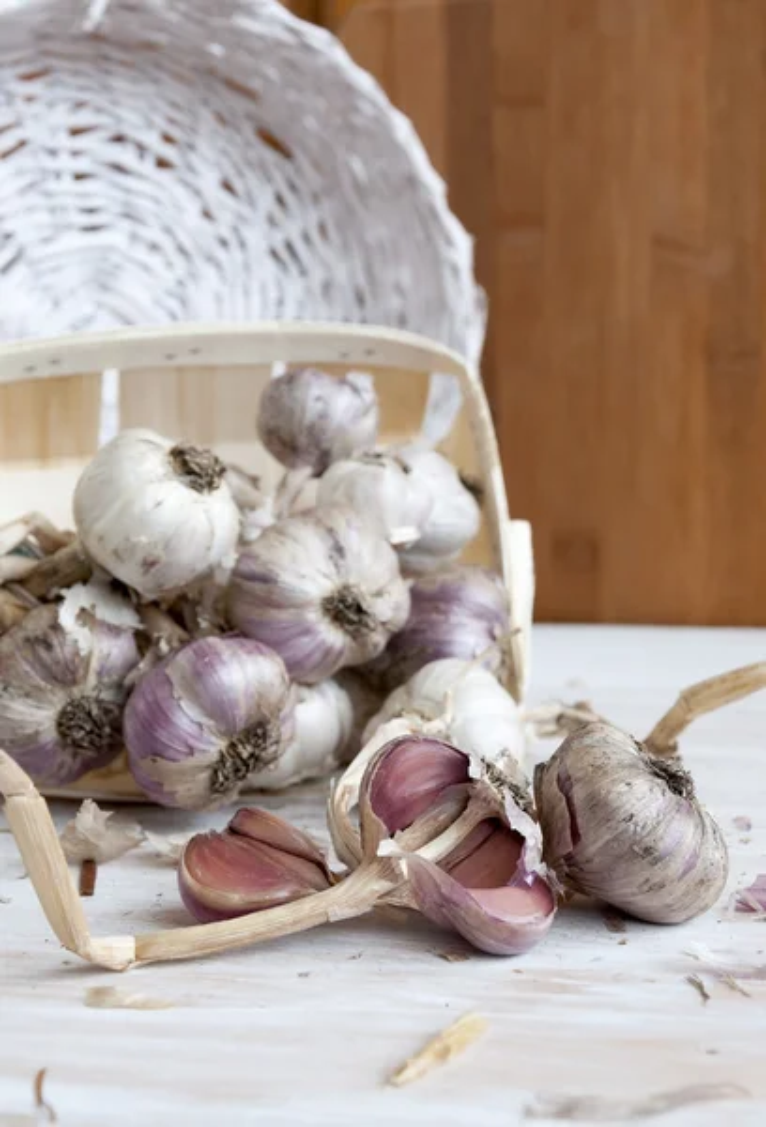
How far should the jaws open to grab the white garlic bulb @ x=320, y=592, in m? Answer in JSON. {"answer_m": 0.05}
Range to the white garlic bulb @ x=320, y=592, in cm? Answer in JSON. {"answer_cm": 59}
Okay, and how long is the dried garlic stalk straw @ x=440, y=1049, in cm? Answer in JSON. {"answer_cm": 2}
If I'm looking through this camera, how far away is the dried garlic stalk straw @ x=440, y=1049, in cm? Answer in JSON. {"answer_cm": 44}
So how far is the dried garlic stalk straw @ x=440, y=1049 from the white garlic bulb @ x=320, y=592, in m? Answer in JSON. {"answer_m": 0.18}
